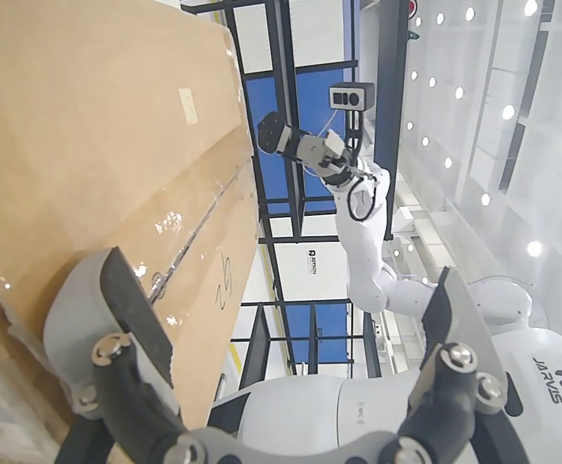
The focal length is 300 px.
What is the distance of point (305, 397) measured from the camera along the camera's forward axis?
527 millimetres

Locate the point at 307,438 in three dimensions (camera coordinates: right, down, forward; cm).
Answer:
(4.4, 34.2, 46.8)

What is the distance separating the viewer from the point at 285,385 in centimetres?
57.3

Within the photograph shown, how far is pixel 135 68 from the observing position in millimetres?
136

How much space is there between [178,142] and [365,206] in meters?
0.370

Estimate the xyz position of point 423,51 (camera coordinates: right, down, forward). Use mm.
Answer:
(2617, -3330, 5610)

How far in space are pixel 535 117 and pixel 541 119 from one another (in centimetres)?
9.7

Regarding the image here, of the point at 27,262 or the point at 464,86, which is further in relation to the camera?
the point at 464,86

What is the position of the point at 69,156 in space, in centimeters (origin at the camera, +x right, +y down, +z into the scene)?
(-6.5, -2.3, 9.6)

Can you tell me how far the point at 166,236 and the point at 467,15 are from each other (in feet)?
20.892

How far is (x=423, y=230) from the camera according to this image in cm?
546.5

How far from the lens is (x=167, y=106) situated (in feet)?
0.538

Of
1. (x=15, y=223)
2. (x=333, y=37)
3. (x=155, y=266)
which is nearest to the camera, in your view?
(x=15, y=223)

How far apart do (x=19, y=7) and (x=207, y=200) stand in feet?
0.453

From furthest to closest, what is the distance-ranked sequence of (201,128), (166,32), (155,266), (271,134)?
(271,134), (201,128), (166,32), (155,266)

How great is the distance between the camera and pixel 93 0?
0.111 metres

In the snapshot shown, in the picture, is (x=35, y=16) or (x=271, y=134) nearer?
(x=35, y=16)

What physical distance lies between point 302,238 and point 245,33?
2.289 meters

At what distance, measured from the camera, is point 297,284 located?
150.65 inches

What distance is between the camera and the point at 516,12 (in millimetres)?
3847

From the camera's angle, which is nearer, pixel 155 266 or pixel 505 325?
pixel 155 266

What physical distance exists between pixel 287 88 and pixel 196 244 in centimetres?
101.3

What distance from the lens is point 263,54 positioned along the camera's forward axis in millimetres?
2726
